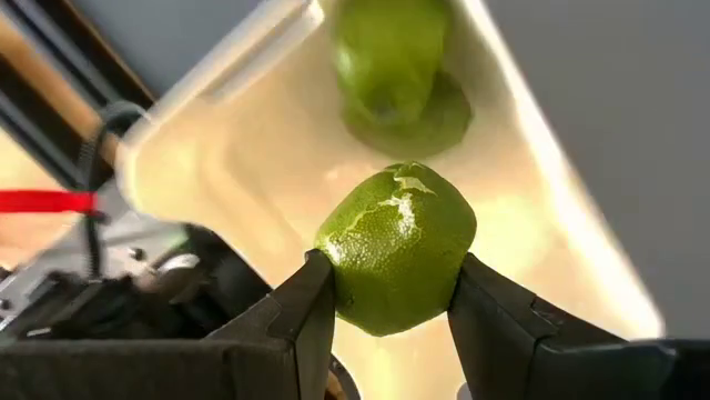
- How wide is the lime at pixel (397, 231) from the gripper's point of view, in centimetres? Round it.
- 4 cm
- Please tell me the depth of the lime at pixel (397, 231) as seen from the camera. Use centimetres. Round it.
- 9 cm
